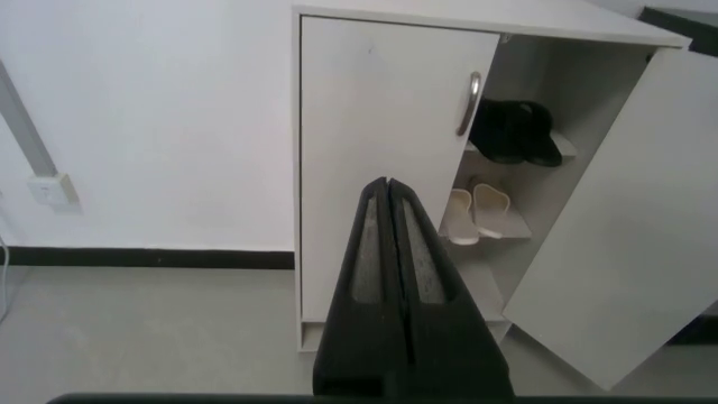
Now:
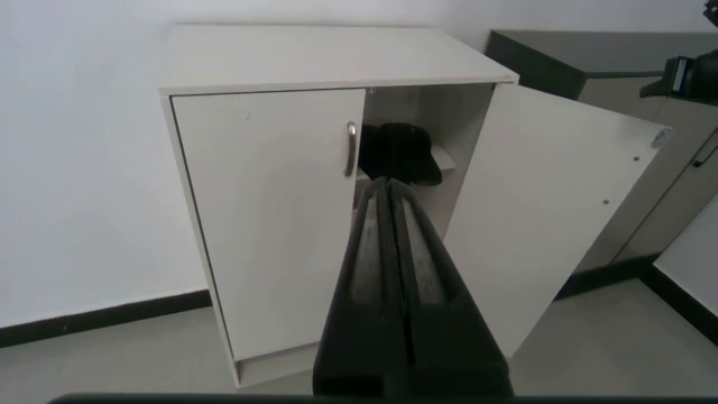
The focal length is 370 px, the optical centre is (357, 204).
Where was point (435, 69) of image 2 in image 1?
[583, 25]
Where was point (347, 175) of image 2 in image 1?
[458, 135]
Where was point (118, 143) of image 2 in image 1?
[232, 90]
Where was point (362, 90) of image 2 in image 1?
[497, 36]
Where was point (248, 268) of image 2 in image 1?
[337, 225]
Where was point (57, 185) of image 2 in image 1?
[174, 125]
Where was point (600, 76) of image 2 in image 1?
out of view
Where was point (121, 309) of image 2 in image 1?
[206, 257]
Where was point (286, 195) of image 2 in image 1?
[392, 149]
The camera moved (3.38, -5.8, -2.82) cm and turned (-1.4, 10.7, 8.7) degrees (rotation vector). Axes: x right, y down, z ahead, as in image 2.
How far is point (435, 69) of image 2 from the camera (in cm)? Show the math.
In image 1: (583, 25)
Lens distortion: small
Without the rotation = (583, 25) rotated by (1.4, -10.7, -8.7) degrees = (472, 4)
Parallax in y = 4 - 69 = -65 px
Pixels from centre = 4 - 204 = -200 px
Depth = (focal length · move down - pixels from centre · move ahead) / parallax = (370 · (-5.8) - (-200) · (-2.82)) / (-65) = (-2146 - 564) / (-65) = -2710 / (-65) = 41.7 cm
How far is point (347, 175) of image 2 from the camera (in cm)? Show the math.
In image 1: (458, 135)
Lens distortion: small
Without the rotation = (458, 135) rotated by (1.4, -10.7, -8.7) degrees = (375, 119)
Parallax in y = 119 - 175 = -56 px
Pixels from centre = 119 - 204 = -85 px
Depth = (focal length · move down - pixels from centre · move ahead) / parallax = (370 · (-5.8) - (-85) · (-2.82)) / (-56) = (-2146 - 239.7) / (-56) = -2385.7 / (-56) = 42.6 cm
